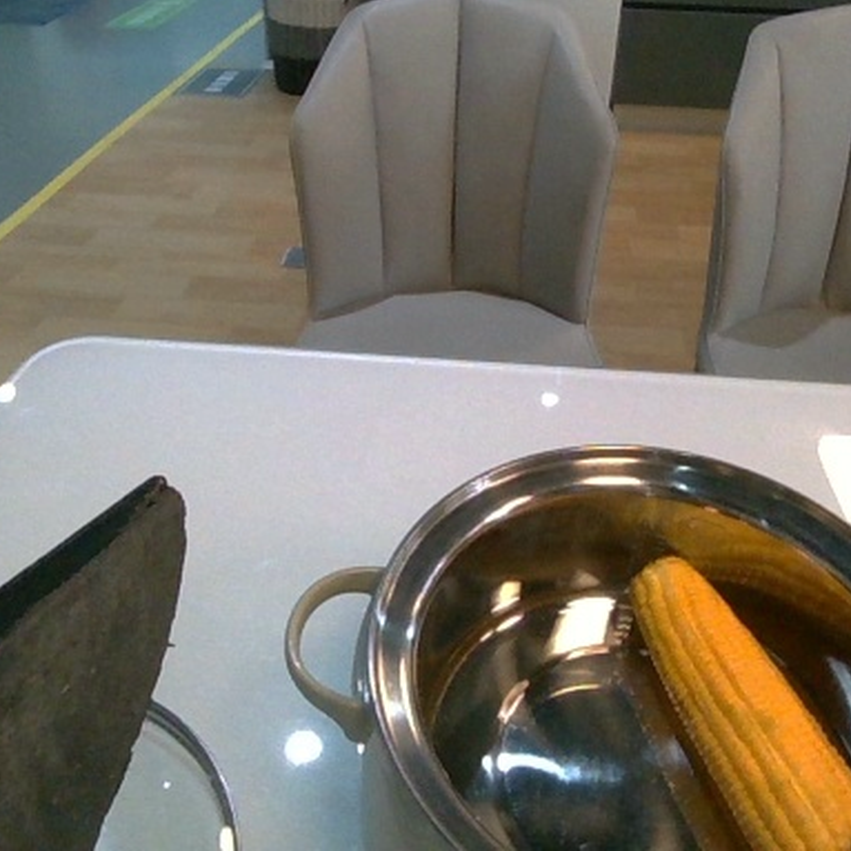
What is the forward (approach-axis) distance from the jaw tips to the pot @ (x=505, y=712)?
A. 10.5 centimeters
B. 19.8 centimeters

B

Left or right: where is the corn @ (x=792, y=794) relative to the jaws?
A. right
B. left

A

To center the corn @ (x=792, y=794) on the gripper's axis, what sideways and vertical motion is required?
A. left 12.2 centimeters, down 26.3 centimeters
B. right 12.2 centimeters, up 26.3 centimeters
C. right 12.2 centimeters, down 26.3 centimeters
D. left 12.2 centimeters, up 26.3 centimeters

C

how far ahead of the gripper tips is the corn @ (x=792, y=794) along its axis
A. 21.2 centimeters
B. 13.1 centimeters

B

